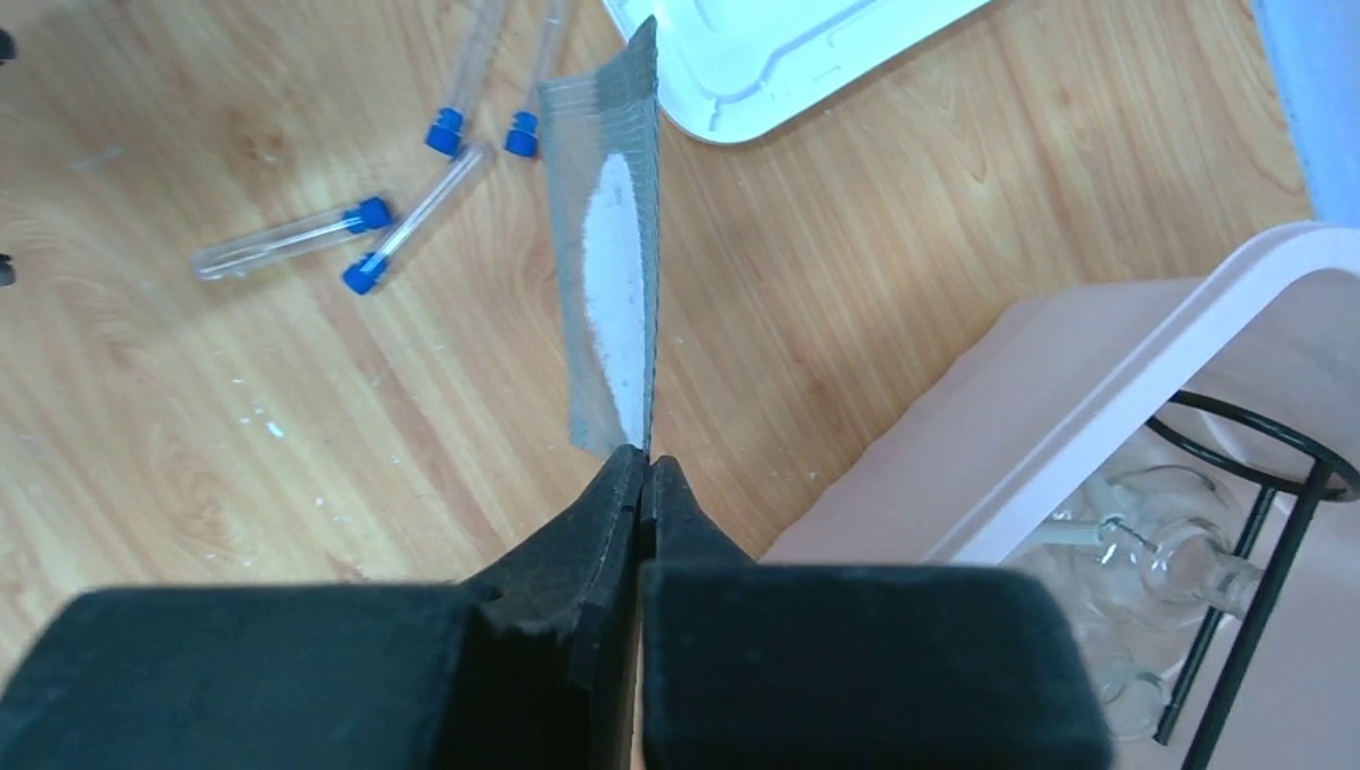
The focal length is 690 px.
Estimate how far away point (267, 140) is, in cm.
29.0
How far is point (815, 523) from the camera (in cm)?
30.5
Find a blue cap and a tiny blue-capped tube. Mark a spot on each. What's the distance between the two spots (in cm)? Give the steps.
Blue cap: pixel (446, 129), depth ≈ 28.6 cm
Tiny blue-capped tube: pixel (337, 225), depth ≈ 29.6 cm
Difference in the image plane ≈ 6.3 cm
Depth difference = 29.6 − 28.6 = 1.0 cm
Straight-line distance = √(difference in the image plane² + depth difference²) = √(6.3² + 1.0²) = 6.4 cm
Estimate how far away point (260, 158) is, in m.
0.291
